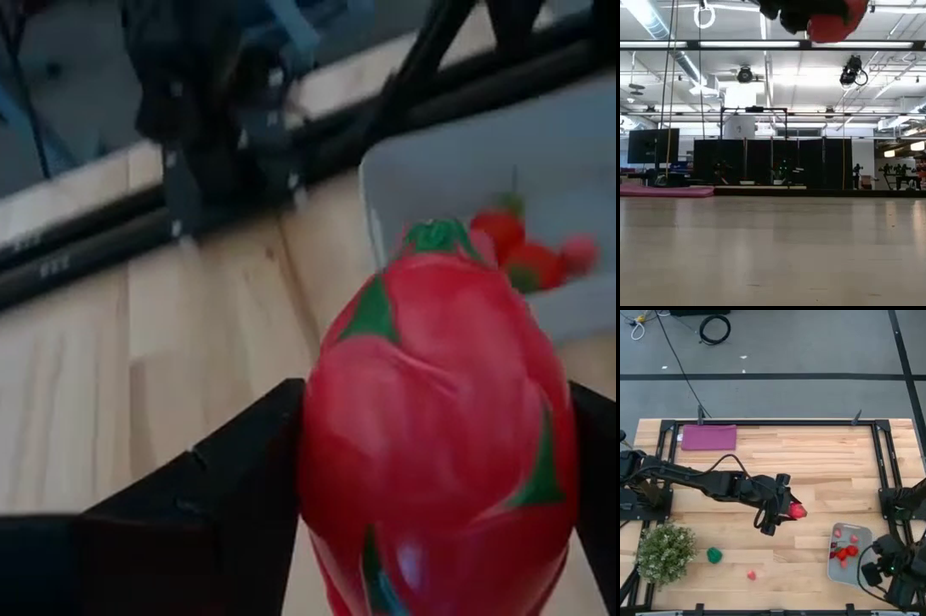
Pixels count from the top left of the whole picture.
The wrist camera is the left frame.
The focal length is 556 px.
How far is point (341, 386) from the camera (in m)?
0.088
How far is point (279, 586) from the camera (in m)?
0.085
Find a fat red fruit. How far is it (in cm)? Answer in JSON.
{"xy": [439, 449], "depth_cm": 7.9}
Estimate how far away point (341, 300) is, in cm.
41.7
